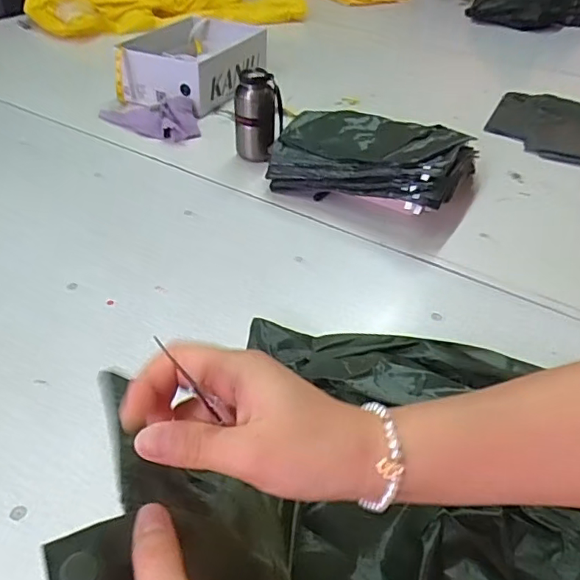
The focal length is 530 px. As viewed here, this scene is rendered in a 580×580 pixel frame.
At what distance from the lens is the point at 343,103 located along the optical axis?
126.8cm

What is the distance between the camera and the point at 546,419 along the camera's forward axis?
0.876 feet

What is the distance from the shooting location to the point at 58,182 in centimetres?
97.2

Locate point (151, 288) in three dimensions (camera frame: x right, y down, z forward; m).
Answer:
(-0.193, -0.003, 0.742)

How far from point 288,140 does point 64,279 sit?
47.6 cm

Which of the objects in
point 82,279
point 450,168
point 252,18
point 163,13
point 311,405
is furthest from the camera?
point 252,18

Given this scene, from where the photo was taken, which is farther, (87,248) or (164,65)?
(164,65)

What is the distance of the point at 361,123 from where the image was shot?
3.449 ft

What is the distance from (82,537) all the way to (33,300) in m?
0.56

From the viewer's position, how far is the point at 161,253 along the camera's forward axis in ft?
2.62

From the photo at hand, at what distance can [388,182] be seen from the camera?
820 mm

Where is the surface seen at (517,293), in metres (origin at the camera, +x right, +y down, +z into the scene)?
(0.325, 0.005, 0.759)

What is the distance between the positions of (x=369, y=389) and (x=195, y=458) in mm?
333

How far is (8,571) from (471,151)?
2.959 feet

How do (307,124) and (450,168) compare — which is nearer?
(450,168)

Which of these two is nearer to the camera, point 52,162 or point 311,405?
point 311,405

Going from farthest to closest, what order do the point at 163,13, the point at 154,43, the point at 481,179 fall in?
the point at 163,13, the point at 154,43, the point at 481,179

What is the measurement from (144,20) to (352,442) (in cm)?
178.2

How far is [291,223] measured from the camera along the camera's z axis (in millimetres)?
868

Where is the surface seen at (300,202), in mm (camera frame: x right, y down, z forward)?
(18, -151, 918)

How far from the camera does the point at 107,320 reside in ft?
2.27

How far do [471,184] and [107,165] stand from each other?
0.70 meters

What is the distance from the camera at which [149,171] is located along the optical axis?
101.6 cm
